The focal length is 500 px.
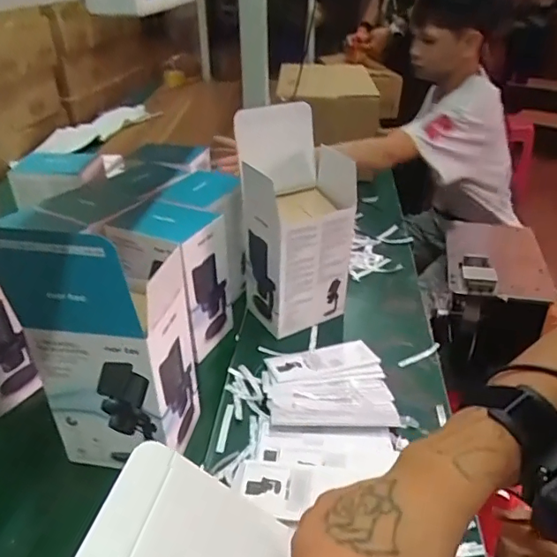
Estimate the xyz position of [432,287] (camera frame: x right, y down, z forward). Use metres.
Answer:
(0.459, 0.027, 1.497)

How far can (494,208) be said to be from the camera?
4.926ft

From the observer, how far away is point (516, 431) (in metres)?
0.30

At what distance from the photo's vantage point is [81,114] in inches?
89.75

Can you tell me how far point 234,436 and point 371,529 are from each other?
1.542ft

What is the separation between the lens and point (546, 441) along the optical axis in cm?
30.0

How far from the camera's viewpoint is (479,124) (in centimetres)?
126.8

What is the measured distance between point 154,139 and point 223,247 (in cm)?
112.2

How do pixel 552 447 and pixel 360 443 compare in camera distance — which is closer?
pixel 552 447

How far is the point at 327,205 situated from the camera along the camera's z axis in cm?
87.1

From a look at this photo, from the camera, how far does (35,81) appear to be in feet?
5.87

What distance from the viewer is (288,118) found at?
82.4 centimetres

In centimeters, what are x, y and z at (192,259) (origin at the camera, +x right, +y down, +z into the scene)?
(-13.1, -2.8, 77.7)

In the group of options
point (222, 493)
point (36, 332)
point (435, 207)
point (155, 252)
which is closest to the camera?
point (222, 493)

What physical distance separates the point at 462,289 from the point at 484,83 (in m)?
0.54

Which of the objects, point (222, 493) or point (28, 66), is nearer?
point (222, 493)

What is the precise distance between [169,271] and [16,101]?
4.924 ft

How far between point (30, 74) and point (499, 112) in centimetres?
151.4

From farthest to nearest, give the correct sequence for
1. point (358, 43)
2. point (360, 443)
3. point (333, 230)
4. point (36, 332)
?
1. point (358, 43)
2. point (333, 230)
3. point (360, 443)
4. point (36, 332)

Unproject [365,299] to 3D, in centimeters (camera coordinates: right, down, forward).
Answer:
(17.4, 4.2, 99.8)

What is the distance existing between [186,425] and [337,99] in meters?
1.10

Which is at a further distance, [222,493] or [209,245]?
[209,245]

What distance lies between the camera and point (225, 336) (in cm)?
92.4
